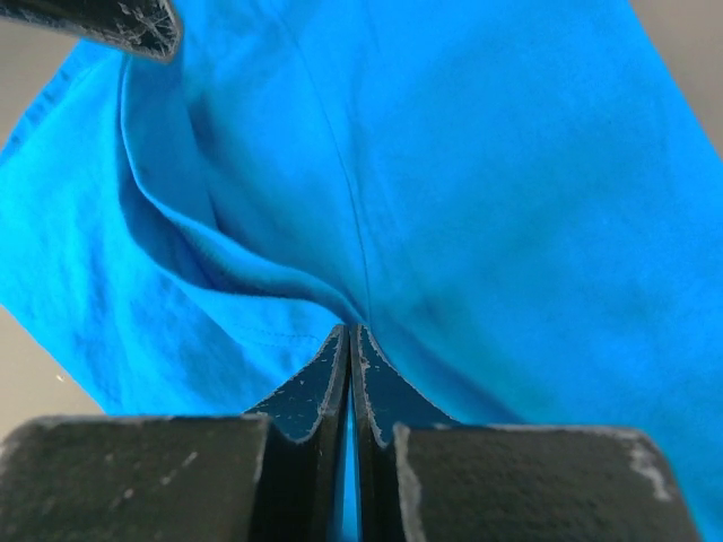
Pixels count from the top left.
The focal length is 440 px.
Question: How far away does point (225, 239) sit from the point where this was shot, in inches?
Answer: ~6.5in

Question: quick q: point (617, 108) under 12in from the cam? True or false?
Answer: true

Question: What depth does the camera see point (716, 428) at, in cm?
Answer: ~14.0cm

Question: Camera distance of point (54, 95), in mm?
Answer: ~194mm

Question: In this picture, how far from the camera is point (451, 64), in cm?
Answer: ~15.8cm

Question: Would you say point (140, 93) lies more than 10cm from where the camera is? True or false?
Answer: true

